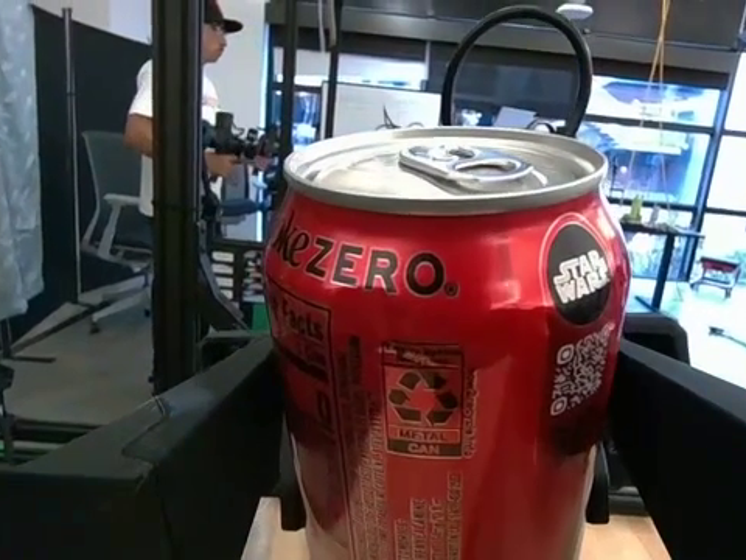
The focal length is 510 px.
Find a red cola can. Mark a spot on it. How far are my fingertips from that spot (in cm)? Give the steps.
Where the fingertips would meet: at (454, 361), depth ≈ 10.9 cm
Red cola can: at (448, 269), depth ≈ 6.8 cm
Forward = object depth - fingertip depth = 6.8 - 10.9 = -4.1 cm
Right of the fingertips ≈ -0.5 cm
Down from the fingertips ≈ -1.9 cm
Straight-line distance = √(forward² + right² + down²) = √((-4.1)² + (-0.5)² + (-1.9)²) = 4.5 cm
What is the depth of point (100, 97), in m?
2.97
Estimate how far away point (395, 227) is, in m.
0.07
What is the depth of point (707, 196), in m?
4.13
